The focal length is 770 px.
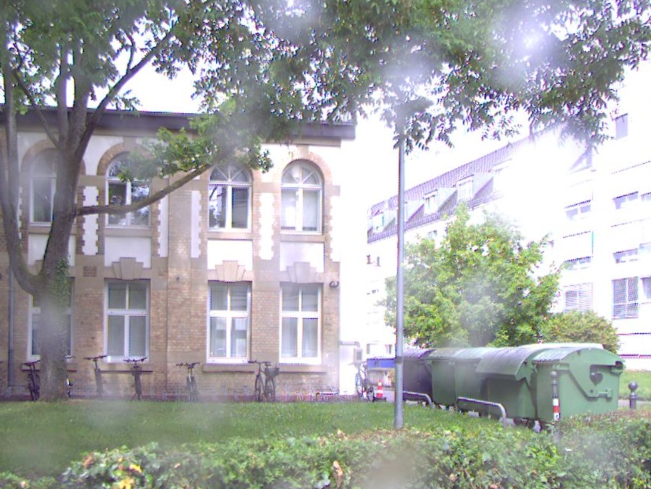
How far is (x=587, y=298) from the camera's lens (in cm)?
4988

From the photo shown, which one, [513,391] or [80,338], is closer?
[513,391]

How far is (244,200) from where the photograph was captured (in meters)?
22.8

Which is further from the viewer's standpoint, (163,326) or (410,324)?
(410,324)

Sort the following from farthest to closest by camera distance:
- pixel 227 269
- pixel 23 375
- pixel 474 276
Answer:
1. pixel 474 276
2. pixel 227 269
3. pixel 23 375

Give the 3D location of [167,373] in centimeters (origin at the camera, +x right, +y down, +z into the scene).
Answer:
(-443, 345, 2116)

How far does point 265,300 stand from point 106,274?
4585 mm

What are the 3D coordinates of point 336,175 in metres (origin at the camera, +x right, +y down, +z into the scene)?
(0.27, -1.89, 23.15)

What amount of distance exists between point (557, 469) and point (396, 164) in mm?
6168

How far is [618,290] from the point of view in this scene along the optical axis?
4757 cm

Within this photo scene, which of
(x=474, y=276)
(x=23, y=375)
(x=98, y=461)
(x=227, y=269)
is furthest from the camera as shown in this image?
(x=474, y=276)

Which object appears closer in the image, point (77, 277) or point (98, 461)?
point (98, 461)

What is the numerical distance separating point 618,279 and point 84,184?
116 ft

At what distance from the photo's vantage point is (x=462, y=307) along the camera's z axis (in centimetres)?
3759

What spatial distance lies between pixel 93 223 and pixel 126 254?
49.9 inches

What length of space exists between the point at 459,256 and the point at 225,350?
2112 centimetres

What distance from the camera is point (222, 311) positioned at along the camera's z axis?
22.2 metres

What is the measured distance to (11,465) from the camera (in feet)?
22.8

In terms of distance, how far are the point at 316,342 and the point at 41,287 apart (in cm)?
952

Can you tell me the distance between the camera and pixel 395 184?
1115 cm

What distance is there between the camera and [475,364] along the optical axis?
14817 millimetres

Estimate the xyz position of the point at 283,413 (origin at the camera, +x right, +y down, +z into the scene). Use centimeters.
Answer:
(-68, 261, 1236)

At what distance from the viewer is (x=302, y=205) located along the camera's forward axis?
2354 cm
